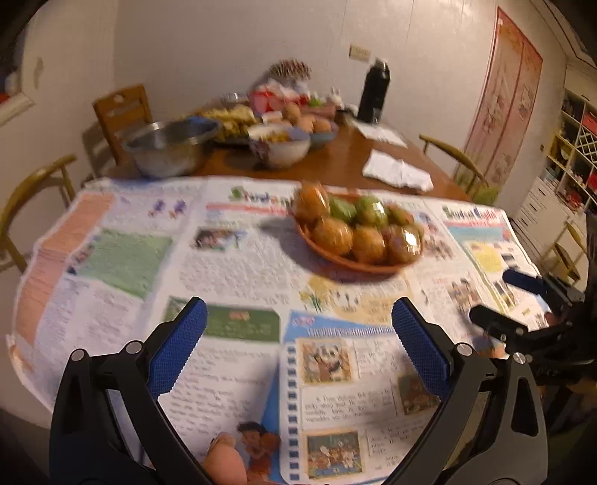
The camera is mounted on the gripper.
Query: Where along the depth axis is the plate @ (x=324, y=253), counting from the camera?
Result: 8.6 inches.
Query: Estimate how far from the lens the spot at (x=131, y=152) is.
Result: 10.3 inches.
Query: In this picture, how far from the camera is the spot at (x=141, y=168)?
Result: 11.6 inches.
Query: What's the camera's distance to the spot at (x=416, y=110)?
Result: 44.9 inches.
